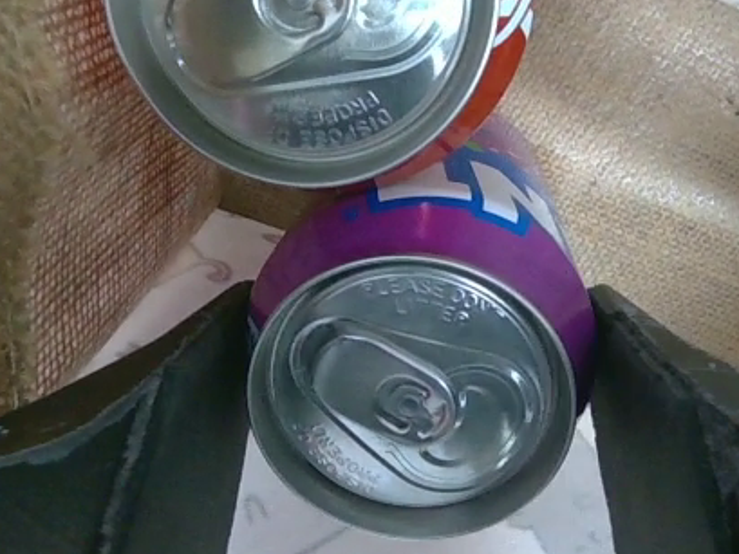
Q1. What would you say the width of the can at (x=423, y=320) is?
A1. approximately 59 mm

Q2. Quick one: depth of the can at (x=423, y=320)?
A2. approximately 106 mm

